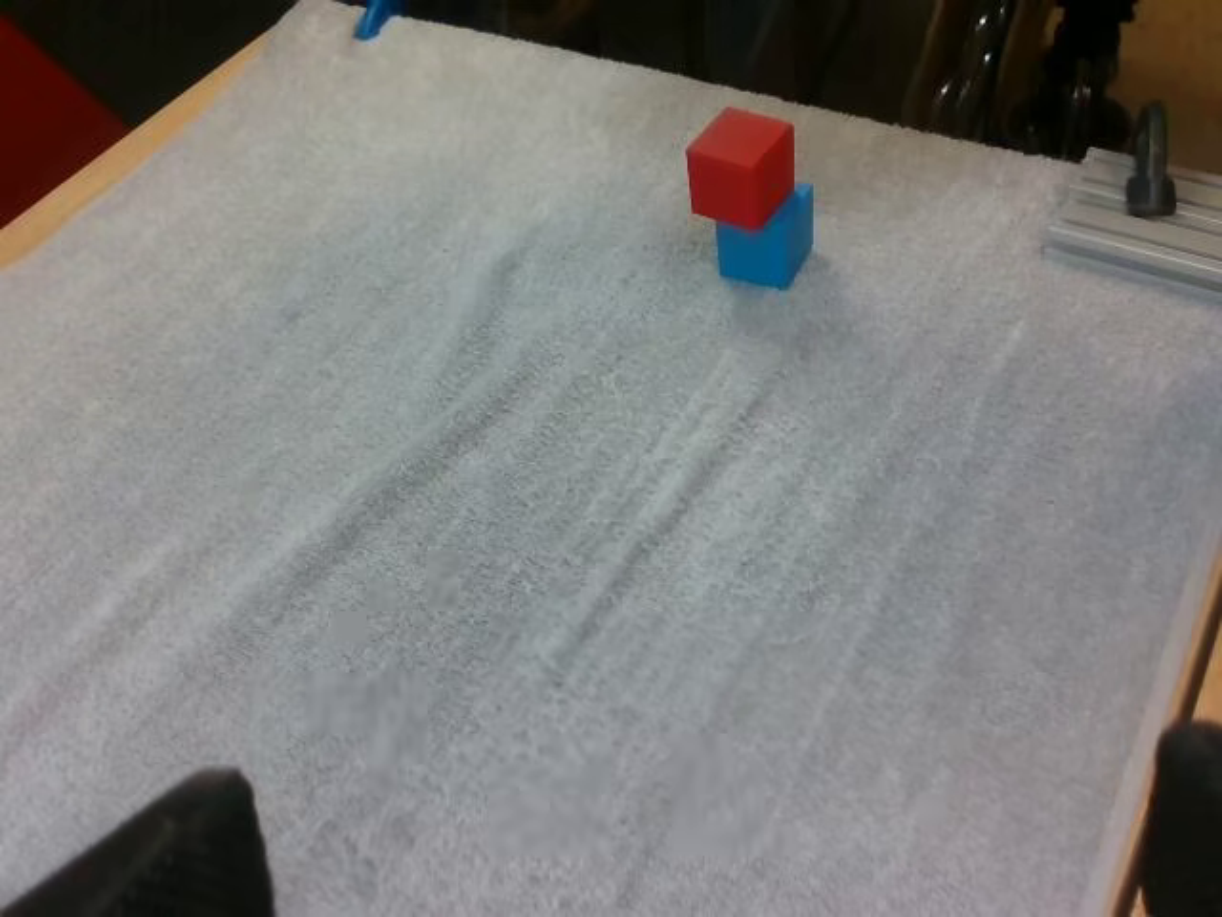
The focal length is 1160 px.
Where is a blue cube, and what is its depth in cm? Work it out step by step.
Location: (768, 234)
Edges: (716, 236), (812, 236)
Apparent span = 812 - 716 = 96 px
Physical span ≈ 4.9 cm
Distance from the camera = focal length * physical span / apparent span = 1160 * 4.9 / 96 = 59.2 cm
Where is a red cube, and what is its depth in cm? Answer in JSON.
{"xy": [743, 167], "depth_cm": 53.5}
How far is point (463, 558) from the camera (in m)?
0.489
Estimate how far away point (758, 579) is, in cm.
46.3
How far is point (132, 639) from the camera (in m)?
0.481
